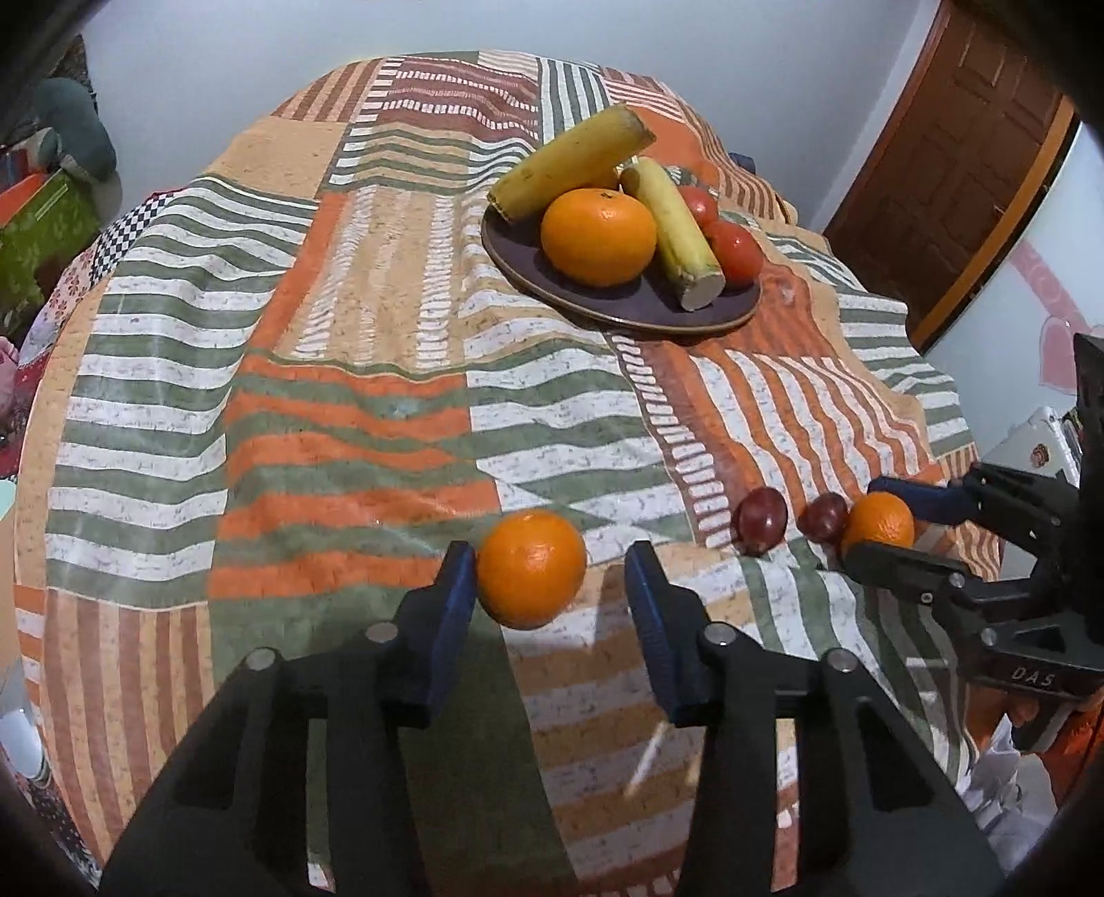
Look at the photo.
Q1. From which side should air be blown at the striped patchwork cloth seen at (304, 387) to move it toward the photo's middle, left or right?
(A) left (B) right
A1. A

Q2. Which way should the camera pan to bring the striped patchwork cloth seen at (304, 387) to the centre of the view, right or left?
(A) right (B) left
A2. B

